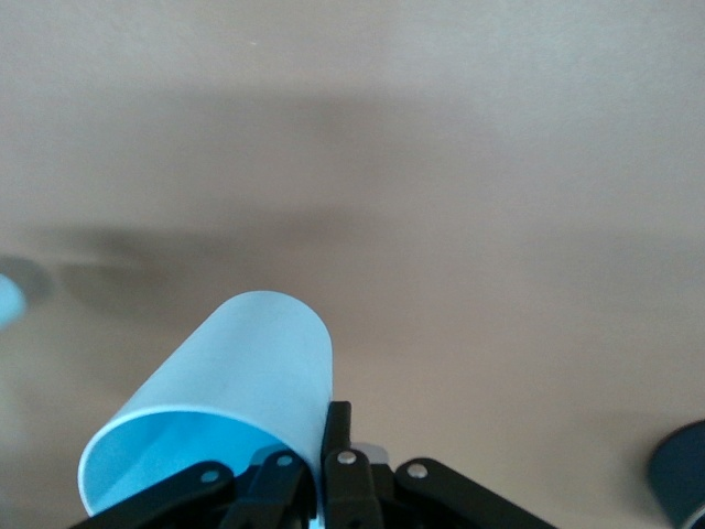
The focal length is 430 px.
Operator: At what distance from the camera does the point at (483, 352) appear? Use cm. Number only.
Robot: 47.8
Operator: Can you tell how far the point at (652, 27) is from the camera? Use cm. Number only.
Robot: 32.9
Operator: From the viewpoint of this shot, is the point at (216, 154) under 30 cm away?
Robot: no
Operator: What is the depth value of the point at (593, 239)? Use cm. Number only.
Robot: 40.6
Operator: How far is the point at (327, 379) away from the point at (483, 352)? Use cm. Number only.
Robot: 35.4
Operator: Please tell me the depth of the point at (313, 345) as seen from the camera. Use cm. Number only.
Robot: 16.7
